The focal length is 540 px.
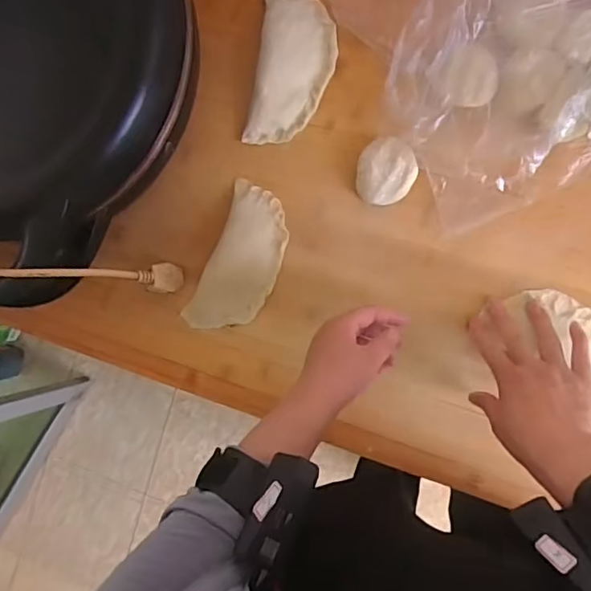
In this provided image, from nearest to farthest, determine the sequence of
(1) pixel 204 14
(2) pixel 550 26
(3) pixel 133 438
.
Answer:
(2) pixel 550 26 < (1) pixel 204 14 < (3) pixel 133 438

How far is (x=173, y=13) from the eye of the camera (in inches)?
19.68

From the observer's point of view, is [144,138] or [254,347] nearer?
[144,138]

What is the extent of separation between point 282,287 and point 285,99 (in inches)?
7.94

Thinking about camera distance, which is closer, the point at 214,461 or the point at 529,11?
the point at 214,461

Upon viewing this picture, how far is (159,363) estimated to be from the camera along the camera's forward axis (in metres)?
0.613

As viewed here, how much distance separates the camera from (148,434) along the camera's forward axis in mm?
1412

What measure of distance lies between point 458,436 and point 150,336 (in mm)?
357

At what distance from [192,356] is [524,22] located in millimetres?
480

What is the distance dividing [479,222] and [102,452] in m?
1.225

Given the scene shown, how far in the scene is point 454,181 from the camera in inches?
21.58

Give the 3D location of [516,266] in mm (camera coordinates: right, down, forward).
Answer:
(224, -30, 541)

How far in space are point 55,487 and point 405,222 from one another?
1.271m

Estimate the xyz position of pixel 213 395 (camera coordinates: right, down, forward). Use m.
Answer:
(-0.092, 0.113, 0.605)

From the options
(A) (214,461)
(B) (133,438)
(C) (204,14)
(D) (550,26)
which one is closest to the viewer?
(A) (214,461)

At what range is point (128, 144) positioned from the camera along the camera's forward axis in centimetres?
50.5

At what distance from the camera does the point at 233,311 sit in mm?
585

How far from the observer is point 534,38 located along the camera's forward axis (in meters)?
0.508

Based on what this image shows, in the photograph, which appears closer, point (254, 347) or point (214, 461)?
point (214, 461)

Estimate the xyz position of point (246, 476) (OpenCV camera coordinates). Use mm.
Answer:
(-34, 128, 378)

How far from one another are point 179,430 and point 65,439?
0.298 m

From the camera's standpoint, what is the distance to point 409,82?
0.532 m

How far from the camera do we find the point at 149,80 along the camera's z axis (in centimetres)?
49.9
